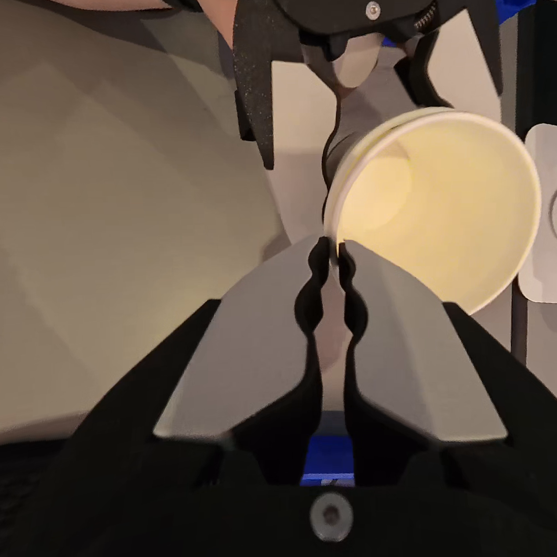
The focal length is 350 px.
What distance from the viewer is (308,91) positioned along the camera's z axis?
139mm

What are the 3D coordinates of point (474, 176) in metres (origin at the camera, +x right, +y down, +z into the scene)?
(0.087, -0.045, 0.141)

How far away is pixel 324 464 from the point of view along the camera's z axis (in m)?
0.30

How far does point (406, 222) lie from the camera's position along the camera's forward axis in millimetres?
176

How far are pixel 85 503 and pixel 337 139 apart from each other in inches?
15.12

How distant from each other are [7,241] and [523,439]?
42.0cm

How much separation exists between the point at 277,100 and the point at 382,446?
12.7cm

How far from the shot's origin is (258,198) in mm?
377

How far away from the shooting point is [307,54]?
0.16 metres

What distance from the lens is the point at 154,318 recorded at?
373 millimetres

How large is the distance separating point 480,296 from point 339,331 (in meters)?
0.24

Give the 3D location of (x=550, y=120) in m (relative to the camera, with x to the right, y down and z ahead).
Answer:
(0.352, -0.203, 0.397)

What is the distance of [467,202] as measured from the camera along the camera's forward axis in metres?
0.15

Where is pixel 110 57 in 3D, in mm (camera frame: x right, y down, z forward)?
(-153, -212, 365)

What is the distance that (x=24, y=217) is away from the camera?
36.4 centimetres

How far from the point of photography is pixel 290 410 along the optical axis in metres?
0.07
